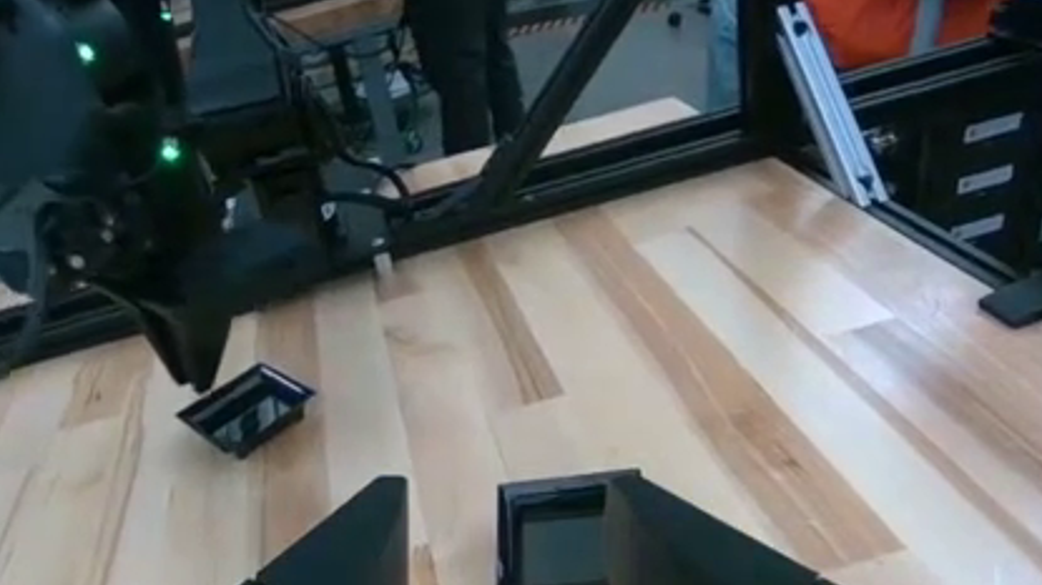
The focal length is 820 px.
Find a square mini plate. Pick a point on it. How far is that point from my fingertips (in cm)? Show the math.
Where the fingertips would meet: at (512, 519), depth ≈ 11.0 cm
Square mini plate: at (249, 407), depth ≈ 47.2 cm
Ahead = object depth - fingertip depth = 47.2 - 11.0 = 36.2 cm
Right of the fingertips ≈ -11.8 cm
Down from the fingertips ≈ -0.1 cm
Distance = √(ahead² + right² + down²) = √(36.2² + (-11.8)² + (-0.1)²) = 38.1 cm
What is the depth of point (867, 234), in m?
0.50
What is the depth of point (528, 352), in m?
0.47
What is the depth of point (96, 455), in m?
0.49
